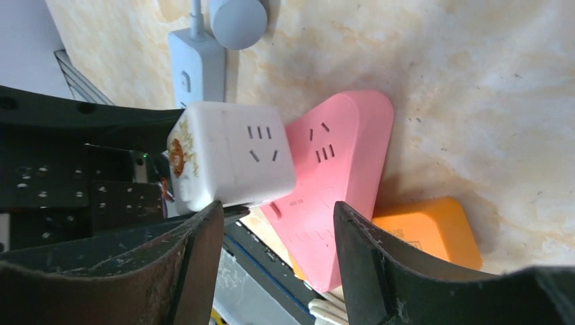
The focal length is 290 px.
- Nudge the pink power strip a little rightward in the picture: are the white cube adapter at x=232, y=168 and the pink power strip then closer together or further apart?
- further apart
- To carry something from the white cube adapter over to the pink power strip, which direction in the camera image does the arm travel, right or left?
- right
